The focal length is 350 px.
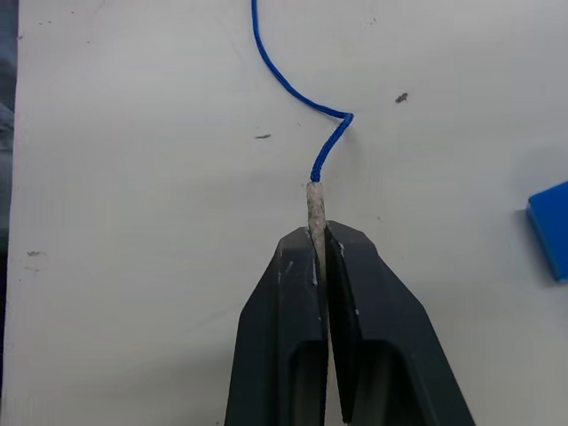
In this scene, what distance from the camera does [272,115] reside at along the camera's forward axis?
14.9cm

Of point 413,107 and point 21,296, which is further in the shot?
point 413,107

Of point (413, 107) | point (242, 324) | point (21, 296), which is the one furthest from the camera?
point (413, 107)

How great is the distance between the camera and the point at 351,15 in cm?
17.0

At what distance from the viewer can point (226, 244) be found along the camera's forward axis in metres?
0.127

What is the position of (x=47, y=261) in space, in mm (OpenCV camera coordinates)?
(-87, 19, 127)

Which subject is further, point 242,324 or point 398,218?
point 398,218

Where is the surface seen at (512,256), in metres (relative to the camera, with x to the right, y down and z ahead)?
(0.083, 0.017, 0.125)

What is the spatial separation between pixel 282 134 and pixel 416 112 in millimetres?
58

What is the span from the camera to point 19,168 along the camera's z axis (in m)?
0.143

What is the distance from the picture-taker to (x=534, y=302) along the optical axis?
0.388 ft

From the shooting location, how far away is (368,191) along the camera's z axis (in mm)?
133

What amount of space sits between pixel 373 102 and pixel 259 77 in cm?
5.2

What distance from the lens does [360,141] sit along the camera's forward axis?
14.2 centimetres

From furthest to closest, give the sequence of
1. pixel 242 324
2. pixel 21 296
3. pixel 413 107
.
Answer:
pixel 413 107 → pixel 21 296 → pixel 242 324

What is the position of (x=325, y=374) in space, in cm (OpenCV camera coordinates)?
(0.8, 3.0, 6.3)

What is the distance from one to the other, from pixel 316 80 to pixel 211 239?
3.33 inches

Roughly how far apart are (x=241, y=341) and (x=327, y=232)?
0.124 feet

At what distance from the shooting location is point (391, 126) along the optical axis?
0.145 metres

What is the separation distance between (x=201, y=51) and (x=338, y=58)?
0.216 feet

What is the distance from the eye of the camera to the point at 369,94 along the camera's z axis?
0.151 meters

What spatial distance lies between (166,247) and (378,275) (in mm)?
84
